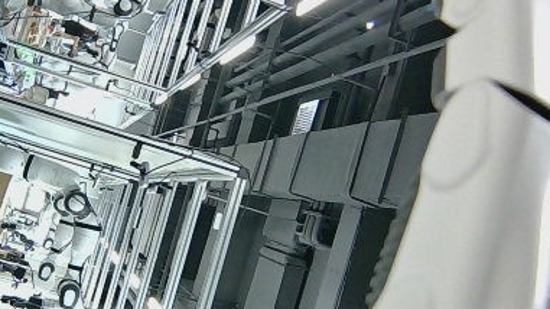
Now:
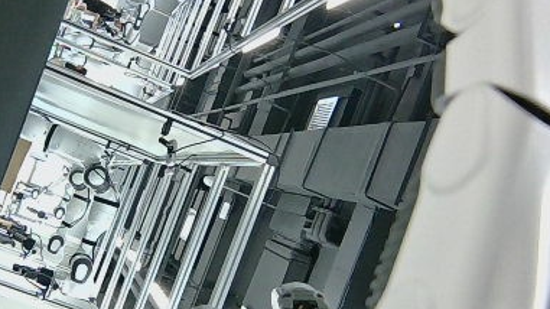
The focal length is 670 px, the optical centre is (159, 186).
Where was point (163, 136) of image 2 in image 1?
[134, 159]
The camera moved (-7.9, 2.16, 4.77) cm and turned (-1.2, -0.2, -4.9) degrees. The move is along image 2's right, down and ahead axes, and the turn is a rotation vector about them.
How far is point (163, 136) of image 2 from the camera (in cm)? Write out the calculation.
Same point in image 1: (134, 159)
Lens distortion: small
Corrected for the turn = (134, 159) rotated by (1.2, 0.2, 4.9) degrees = (139, 143)
Parallax in x = 139 - 163 = -24 px
Pixels from centre = 139 - 159 = -20 px
Depth = (focal length · move right - pixels from centre · move ahead) / parallax = (670 · (-7.9) - (-20) · 4.77) / (-24) = (-5293 - (-95.4)) / (-24) = -5197.6 / (-24) = 216.6 cm
